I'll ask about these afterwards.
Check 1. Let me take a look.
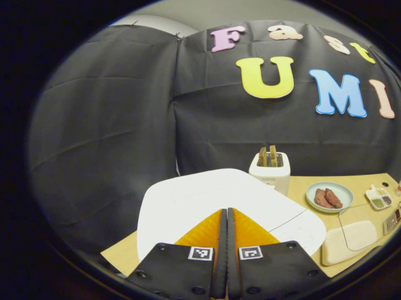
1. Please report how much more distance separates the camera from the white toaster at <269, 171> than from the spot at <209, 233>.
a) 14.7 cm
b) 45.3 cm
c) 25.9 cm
c
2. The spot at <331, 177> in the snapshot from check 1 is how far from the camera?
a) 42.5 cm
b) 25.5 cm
a
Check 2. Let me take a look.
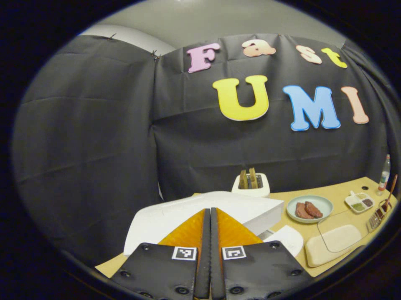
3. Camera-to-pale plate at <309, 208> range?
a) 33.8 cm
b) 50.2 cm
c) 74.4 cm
a
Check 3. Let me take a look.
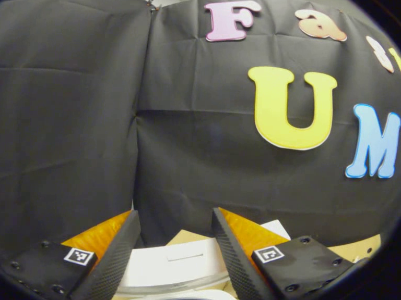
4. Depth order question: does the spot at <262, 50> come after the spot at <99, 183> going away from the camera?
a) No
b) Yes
a
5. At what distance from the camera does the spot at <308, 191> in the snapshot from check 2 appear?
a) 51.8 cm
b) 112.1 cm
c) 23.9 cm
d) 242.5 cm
a
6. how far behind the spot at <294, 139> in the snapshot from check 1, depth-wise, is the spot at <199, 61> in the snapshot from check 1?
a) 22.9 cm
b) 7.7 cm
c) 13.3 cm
a
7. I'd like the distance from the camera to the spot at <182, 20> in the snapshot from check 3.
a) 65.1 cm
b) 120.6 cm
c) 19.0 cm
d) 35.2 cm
a
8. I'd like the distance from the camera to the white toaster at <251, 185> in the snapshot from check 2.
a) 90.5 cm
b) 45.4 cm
b
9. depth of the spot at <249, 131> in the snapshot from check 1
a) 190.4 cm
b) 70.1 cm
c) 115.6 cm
b
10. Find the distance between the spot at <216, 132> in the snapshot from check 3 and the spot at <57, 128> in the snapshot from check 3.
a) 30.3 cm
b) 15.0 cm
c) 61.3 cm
c
